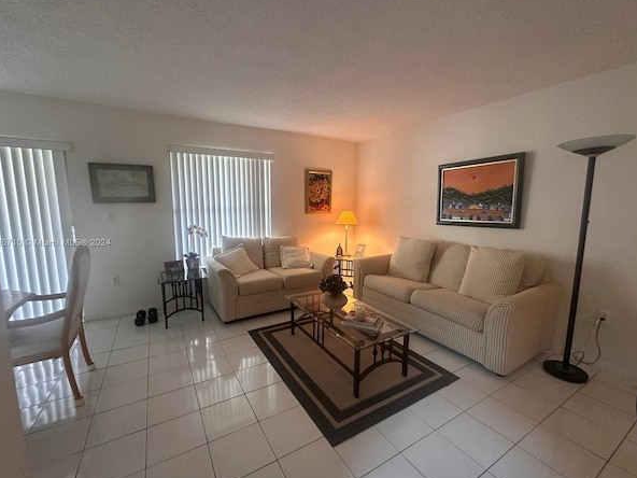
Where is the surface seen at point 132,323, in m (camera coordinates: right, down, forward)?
(-2.10, 0.95, 3.04)

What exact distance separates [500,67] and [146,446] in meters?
3.49

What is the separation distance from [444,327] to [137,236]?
11.6 ft

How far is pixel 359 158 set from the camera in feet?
15.3

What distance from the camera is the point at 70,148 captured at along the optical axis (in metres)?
2.85

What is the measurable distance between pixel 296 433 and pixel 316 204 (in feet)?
10.9

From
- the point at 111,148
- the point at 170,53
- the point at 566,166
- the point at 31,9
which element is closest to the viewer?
the point at 31,9

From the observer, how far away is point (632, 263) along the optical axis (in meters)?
2.09

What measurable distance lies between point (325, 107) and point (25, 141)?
3000 millimetres

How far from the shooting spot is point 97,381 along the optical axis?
2.04 meters

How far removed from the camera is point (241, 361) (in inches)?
91.5

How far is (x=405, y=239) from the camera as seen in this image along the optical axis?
350 centimetres

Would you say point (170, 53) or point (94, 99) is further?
point (94, 99)

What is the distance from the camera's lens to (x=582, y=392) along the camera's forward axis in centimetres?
196

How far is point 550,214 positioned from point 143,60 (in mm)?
3624

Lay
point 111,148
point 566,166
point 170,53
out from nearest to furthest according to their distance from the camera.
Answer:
point 170,53, point 566,166, point 111,148

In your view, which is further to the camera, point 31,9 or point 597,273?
point 597,273

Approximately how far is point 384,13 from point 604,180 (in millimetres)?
2178

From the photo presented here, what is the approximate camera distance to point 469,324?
2.24 meters

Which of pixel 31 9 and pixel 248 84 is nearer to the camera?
pixel 31 9

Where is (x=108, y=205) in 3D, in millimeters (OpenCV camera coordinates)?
(-2404, -385, 3100)

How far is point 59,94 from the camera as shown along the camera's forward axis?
2.65 m

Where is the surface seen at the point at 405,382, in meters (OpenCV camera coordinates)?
(0.66, 1.09, 2.05)
